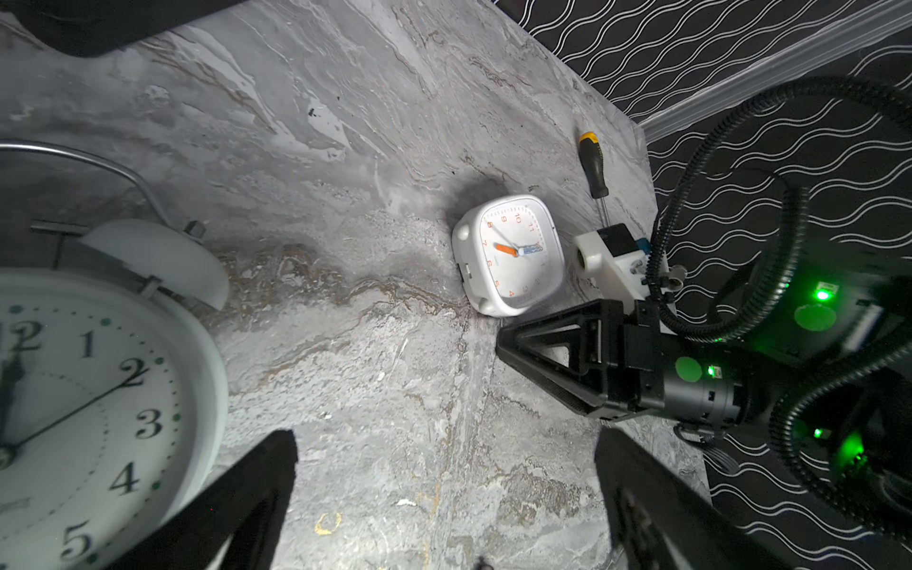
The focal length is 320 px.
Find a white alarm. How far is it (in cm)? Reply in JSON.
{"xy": [508, 254], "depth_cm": 26.7}
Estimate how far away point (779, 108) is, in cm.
56.4
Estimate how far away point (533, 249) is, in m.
0.287
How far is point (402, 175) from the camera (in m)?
0.257
